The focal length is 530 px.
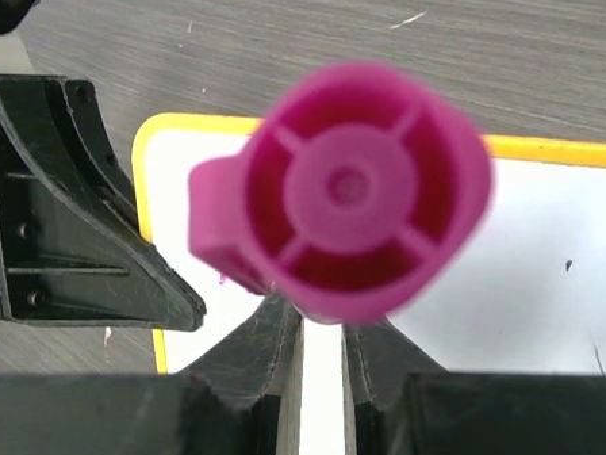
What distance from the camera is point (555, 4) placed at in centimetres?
29.3

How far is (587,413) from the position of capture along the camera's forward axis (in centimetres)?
3.2

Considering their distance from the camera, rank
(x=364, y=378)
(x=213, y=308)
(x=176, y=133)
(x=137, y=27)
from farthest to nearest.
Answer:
(x=137, y=27) > (x=213, y=308) > (x=176, y=133) > (x=364, y=378)

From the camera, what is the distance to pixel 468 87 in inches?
11.95

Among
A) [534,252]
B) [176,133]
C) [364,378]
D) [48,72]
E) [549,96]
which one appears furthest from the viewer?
[48,72]

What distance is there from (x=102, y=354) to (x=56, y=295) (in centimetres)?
15.8

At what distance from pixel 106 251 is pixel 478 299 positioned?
0.481 ft

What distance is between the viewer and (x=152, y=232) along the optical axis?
22.1 cm

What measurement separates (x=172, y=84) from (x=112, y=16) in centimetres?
12.0

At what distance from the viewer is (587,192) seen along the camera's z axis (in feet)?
0.44

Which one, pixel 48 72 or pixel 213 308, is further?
pixel 48 72

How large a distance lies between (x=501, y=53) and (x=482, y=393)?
307 millimetres

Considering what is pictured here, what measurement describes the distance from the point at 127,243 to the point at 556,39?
0.25m

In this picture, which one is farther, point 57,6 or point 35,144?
point 57,6

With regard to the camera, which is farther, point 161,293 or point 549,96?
point 549,96

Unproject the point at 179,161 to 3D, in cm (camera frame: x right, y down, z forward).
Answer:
(-4.6, -2.5, 20.2)

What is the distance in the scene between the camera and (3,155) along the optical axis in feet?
0.70

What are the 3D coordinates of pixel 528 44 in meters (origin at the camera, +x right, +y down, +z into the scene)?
(0.129, -0.105, 0.294)

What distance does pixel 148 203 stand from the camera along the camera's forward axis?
21.7 cm

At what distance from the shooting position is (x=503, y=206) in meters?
0.15

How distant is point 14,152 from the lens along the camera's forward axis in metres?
0.22

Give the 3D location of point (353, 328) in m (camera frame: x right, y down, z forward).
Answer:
(0.010, 0.020, 0.102)

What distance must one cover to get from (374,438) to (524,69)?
0.29 m
